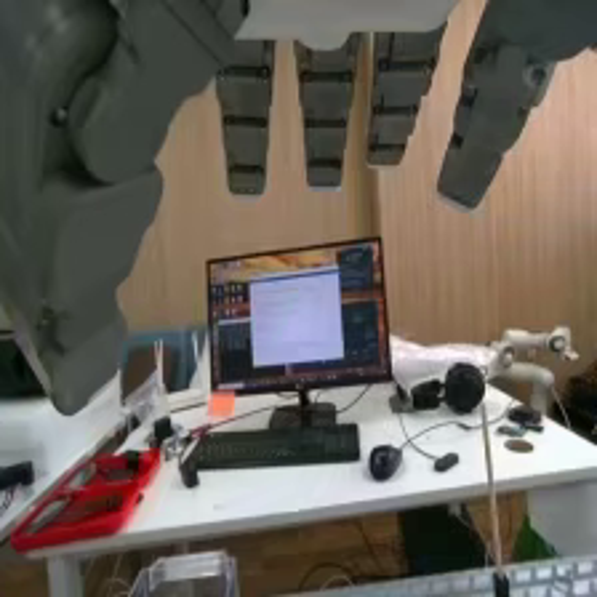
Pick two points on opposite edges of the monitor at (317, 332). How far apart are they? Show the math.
Actual size ≈ 52.0 cm
Opposite edges: (212, 340), (387, 327)
Size in the image = √((387 − 212)² + (340 − 327)²) = 175 px
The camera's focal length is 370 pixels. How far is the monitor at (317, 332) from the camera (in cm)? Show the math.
Distance = focal length × actual size ÷ size in the image = 370 × 52.0 ÷ 175 = 109.9 cm
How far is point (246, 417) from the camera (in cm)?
116.0
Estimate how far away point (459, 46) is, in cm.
261.4
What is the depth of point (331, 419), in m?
1.040
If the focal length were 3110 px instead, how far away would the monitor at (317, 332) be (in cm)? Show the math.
Distance = focal length × actual size ÷ size in the image = 3110 × 52.0 ÷ 175 = 924.1 cm
